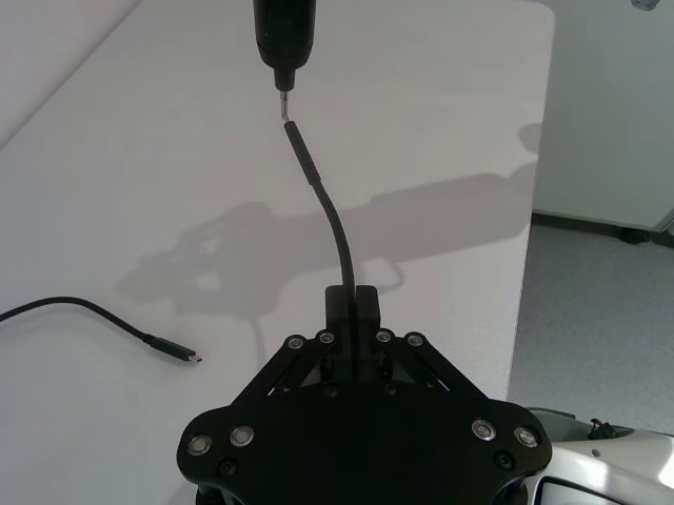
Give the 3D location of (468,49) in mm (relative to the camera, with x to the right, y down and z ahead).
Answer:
(150, -232, 466)

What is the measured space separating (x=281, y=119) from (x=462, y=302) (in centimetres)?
25.1

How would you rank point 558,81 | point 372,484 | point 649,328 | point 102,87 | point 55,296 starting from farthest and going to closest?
point 649,328
point 558,81
point 102,87
point 55,296
point 372,484

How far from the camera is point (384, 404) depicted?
114mm

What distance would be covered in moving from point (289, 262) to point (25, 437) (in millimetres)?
195

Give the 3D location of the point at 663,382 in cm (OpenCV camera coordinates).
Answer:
(102.5, 40.2, 128.3)

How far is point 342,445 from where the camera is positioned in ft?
0.333

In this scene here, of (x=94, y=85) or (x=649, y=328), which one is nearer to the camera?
(x=94, y=85)

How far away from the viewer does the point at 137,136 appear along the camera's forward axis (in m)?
0.393

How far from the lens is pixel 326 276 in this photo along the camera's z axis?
1.002ft

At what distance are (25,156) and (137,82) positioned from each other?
5.35 inches

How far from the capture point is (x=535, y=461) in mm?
99

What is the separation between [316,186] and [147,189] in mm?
143

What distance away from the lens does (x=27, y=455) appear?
24.1cm

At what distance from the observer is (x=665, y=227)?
1.484 meters

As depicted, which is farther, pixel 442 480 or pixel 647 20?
pixel 647 20

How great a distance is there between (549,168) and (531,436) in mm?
1493

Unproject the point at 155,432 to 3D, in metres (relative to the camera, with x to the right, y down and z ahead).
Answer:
(-0.107, 0.106, 0.243)

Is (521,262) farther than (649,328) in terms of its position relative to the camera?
No

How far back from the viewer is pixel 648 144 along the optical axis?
1228mm

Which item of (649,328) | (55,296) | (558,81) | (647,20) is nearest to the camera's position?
(55,296)

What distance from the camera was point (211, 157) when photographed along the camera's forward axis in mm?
377

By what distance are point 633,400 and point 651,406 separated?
5.0cm
